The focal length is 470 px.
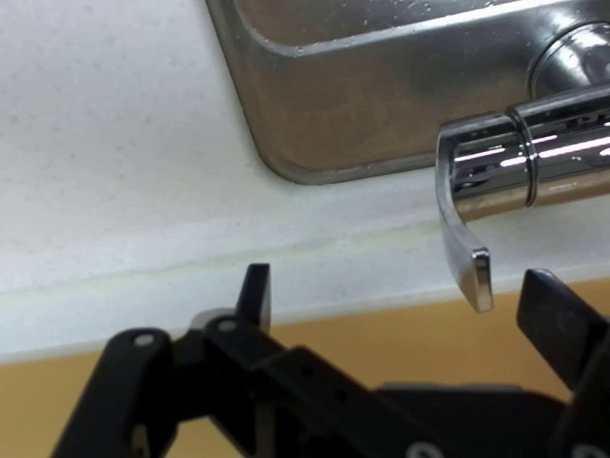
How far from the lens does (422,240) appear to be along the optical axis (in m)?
0.320

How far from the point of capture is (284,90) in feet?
0.850

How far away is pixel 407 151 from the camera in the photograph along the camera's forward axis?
292 millimetres

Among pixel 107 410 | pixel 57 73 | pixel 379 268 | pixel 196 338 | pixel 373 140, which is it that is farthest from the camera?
pixel 379 268

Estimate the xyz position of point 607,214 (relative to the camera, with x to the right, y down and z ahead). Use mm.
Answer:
(197, -10, 301)

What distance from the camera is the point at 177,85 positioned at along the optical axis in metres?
0.242

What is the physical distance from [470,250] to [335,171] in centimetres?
15.3

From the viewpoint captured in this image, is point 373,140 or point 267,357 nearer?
point 267,357

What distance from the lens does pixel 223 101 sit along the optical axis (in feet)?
0.817

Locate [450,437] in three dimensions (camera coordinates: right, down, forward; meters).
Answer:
(0.026, 0.037, 0.082)

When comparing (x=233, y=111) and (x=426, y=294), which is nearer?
(x=233, y=111)

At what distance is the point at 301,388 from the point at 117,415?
0.110 feet

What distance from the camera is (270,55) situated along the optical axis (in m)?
0.246

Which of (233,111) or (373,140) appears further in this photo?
(373,140)

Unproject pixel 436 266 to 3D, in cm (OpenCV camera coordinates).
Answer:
(8.7, 2.5, 30.6)

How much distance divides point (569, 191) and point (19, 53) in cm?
26.5

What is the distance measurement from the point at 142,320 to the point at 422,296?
0.194 meters

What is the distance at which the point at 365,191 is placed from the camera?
30.6 cm

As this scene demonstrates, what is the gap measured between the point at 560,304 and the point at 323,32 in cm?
17.5

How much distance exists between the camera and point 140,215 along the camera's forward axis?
307 mm

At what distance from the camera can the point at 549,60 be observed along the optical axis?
0.250 meters

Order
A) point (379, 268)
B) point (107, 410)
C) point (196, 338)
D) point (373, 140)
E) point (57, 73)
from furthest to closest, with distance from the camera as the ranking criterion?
point (379, 268), point (373, 140), point (57, 73), point (196, 338), point (107, 410)

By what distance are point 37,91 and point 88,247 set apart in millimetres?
121
